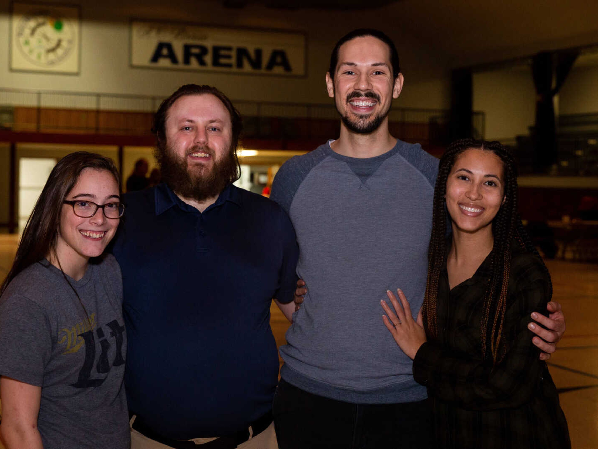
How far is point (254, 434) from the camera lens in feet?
7.79

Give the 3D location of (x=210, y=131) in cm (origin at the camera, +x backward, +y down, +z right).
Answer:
(-247, -34, -32)

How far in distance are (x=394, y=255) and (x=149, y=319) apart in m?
0.87

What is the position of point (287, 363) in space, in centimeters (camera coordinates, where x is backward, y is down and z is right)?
(-249, 51, -4)

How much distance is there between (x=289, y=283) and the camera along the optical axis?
2656 millimetres

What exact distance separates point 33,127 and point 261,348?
21.9m

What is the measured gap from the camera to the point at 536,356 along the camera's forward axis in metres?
2.21

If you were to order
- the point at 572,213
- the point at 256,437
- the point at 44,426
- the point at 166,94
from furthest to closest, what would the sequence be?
the point at 166,94 > the point at 572,213 > the point at 256,437 > the point at 44,426

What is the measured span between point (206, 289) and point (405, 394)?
774 mm

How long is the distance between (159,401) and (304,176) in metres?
0.96

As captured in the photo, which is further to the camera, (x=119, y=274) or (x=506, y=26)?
(x=506, y=26)

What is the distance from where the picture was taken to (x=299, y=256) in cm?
257

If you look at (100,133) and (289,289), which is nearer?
(289,289)

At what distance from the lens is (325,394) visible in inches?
92.6

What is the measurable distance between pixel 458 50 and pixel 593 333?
20.9m

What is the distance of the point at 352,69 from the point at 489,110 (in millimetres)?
26313

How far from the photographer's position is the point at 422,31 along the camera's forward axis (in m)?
26.3

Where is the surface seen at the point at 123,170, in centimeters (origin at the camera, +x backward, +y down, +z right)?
(-2299, -182, -594)

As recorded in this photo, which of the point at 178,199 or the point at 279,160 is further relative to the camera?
the point at 279,160

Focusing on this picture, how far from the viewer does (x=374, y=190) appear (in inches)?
96.3

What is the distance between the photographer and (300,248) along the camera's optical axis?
253 cm

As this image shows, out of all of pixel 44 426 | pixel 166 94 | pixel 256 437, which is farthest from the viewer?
pixel 166 94

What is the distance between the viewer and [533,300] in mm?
2191
